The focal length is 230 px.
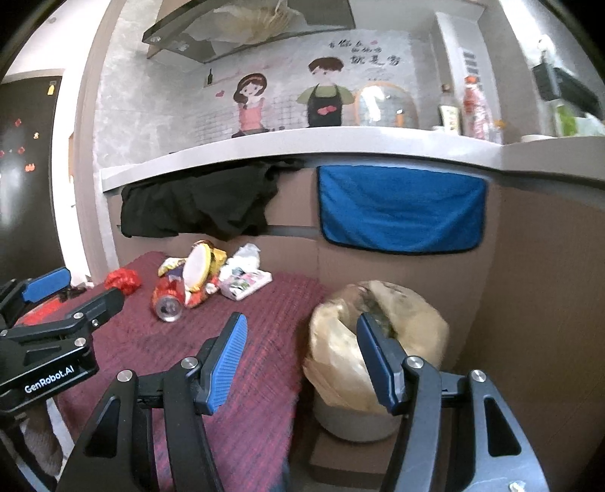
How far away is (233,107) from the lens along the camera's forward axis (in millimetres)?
1019

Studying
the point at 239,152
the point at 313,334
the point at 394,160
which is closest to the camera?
the point at 313,334

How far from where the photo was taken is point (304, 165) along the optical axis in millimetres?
470

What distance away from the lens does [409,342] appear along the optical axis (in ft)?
1.02

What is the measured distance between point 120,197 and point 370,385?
3.334 feet

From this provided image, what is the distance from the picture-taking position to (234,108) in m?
1.02

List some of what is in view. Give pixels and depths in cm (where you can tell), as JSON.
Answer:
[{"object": "bin", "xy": [343, 363], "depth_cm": 29.6}, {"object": "wooden wall", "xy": [548, 303]}]

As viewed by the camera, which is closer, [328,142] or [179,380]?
[179,380]

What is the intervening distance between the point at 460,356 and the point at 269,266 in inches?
23.16

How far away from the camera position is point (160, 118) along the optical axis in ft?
3.05

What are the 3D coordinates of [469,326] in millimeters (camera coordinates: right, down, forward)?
(434, 181, 461)

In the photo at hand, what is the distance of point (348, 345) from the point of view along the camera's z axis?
309 millimetres

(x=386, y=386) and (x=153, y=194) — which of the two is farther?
(x=153, y=194)

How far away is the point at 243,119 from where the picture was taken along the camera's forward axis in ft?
3.38

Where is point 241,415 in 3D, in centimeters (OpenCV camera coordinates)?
(-7.7, 20.7, 24.4)

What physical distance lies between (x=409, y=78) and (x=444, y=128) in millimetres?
409

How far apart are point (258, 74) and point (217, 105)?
0.29m

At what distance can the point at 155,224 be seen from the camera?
0.63 metres
